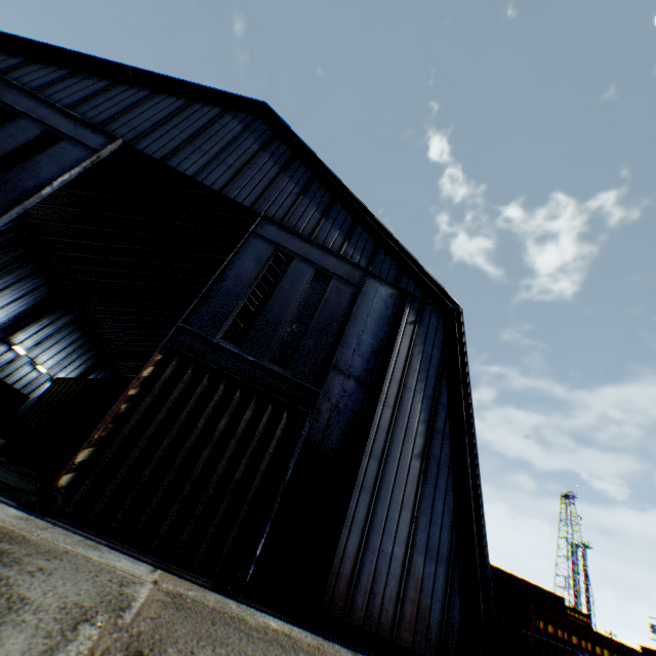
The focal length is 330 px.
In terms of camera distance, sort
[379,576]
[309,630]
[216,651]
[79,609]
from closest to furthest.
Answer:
[79,609]
[216,651]
[309,630]
[379,576]

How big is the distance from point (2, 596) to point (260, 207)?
39.6 ft

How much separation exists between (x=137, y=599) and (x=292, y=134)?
16617 millimetres

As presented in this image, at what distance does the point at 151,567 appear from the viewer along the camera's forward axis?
6520mm

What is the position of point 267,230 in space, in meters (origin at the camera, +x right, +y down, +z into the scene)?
(-2.25, -3.62, 12.12)

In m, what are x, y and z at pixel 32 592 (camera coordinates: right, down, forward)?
(-3.07, 2.75, 3.41)

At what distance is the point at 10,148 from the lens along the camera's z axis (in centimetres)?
1041

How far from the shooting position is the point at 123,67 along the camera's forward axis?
13648 millimetres

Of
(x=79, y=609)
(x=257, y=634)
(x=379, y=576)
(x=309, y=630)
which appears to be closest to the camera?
(x=79, y=609)

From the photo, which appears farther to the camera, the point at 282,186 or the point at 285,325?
the point at 282,186

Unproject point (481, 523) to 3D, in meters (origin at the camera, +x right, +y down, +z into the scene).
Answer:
(4.32, 5.51, 9.25)

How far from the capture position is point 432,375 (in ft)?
38.0

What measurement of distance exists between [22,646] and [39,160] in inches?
512

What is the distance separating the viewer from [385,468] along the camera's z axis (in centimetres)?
952

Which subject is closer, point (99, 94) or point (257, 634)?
point (257, 634)

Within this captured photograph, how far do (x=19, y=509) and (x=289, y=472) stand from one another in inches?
215

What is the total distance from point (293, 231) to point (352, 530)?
9.97 meters

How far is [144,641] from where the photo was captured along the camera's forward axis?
11.4 feet

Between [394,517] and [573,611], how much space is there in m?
33.5

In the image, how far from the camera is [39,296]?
24.2 meters

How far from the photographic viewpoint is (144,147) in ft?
40.6

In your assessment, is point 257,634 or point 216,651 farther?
point 257,634

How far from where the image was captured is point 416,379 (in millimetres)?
11297
